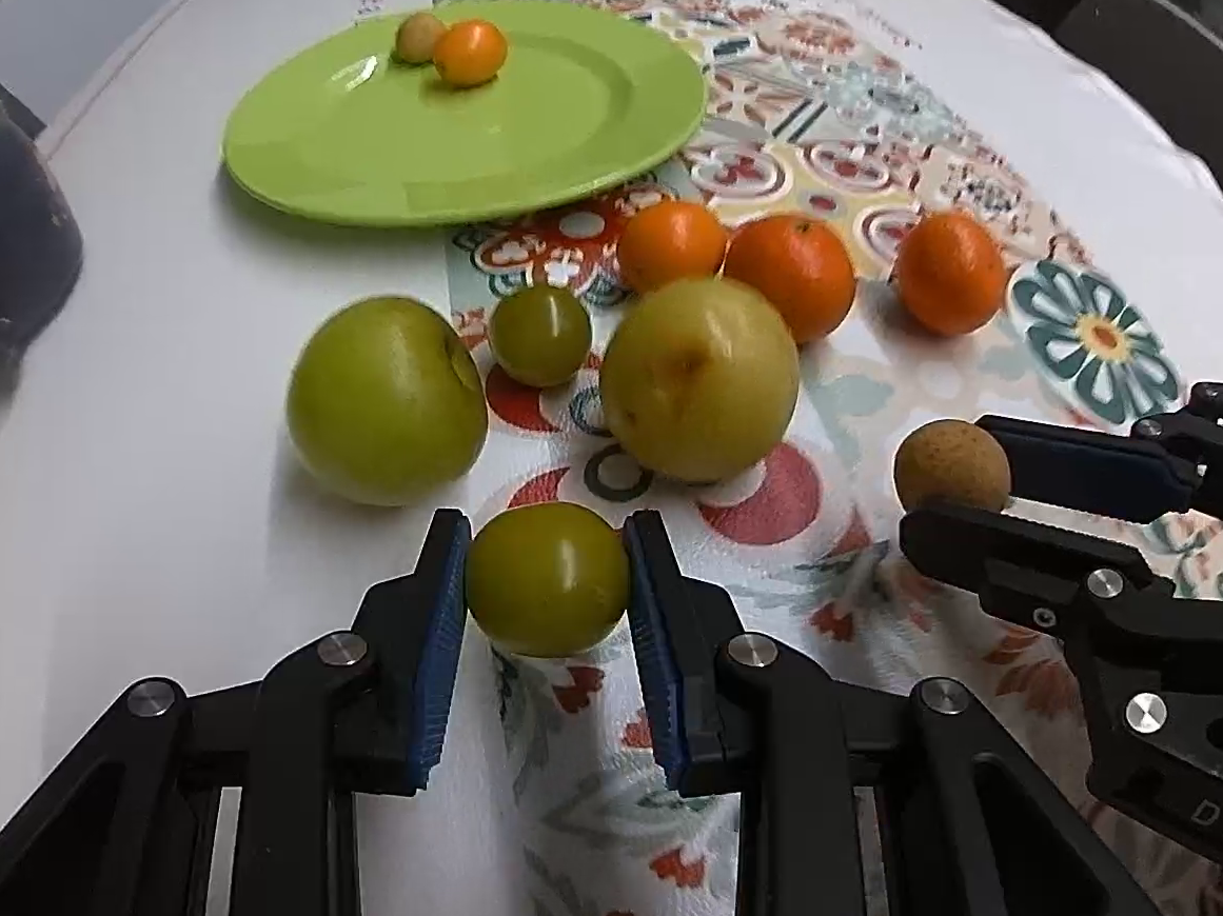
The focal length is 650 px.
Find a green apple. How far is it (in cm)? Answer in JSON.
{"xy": [386, 414], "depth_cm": 13.1}
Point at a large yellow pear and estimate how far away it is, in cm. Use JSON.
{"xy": [698, 379], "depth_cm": 13.3}
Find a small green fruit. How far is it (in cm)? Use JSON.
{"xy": [549, 579], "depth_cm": 10.4}
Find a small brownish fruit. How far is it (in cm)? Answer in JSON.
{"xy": [419, 37], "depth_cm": 30.0}
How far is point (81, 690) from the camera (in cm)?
12.3
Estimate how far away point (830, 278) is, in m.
0.171
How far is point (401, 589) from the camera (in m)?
0.099
